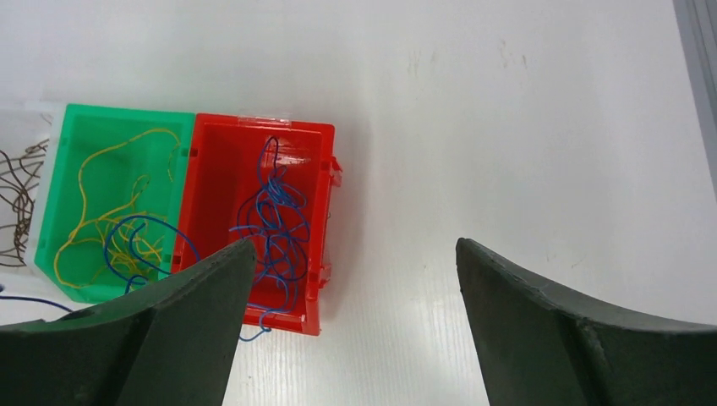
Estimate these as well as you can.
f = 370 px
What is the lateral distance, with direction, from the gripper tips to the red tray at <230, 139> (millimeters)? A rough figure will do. left 113 millimeters
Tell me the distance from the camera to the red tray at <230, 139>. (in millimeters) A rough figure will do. about 331 millimeters
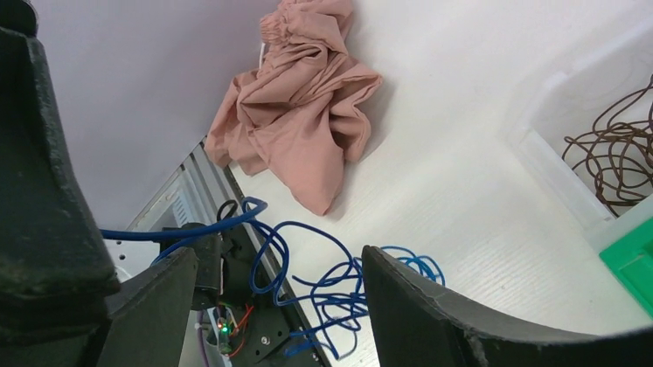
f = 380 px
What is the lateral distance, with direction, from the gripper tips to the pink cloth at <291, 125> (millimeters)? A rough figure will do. right 16 millimeters
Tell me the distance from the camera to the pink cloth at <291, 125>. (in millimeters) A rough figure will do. about 494 millimeters
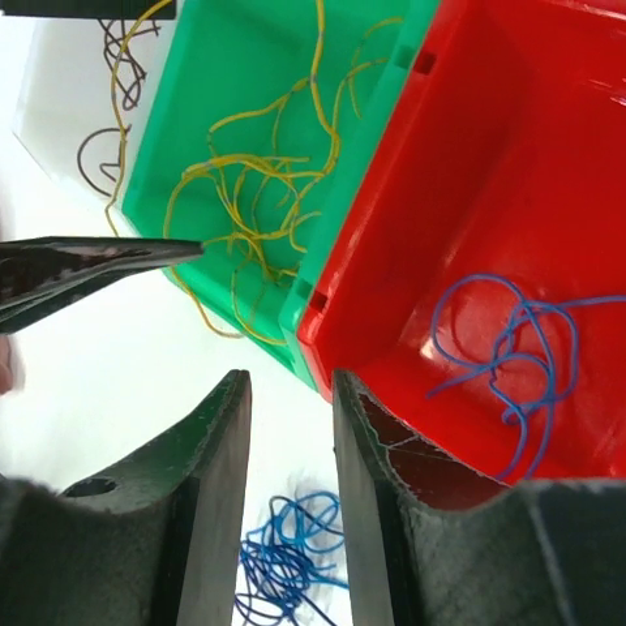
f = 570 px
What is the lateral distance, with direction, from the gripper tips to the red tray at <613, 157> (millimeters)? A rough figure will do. right 126 millimeters
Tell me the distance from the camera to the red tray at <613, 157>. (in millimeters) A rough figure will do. about 218 millimeters
